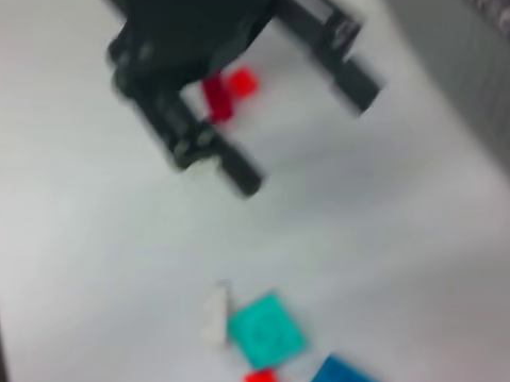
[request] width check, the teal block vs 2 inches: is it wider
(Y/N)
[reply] N
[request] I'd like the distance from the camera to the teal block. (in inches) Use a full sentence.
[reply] From the lens, the teal block is about 13.3 inches away.
